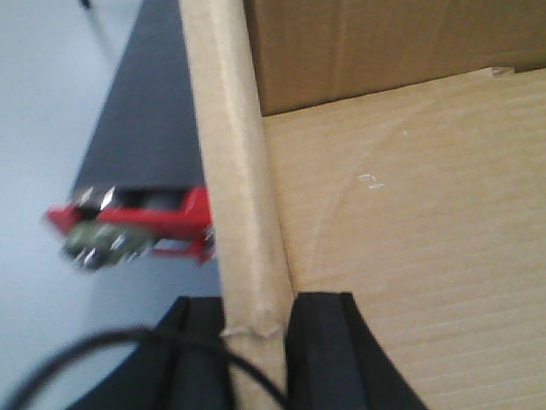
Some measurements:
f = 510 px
| more distant of the surface at (405, 16) / the surface at (152, 156) | surface at (152, 156) |
| the surface at (521, 17) to the surface at (487, 275) dist (centimeters) | 15.2 |
| distance camera to the surface at (510, 211) (centimeters) | 30.2 |
| the surface at (521, 17) z distance from camera (centimeters) | 30.3 |
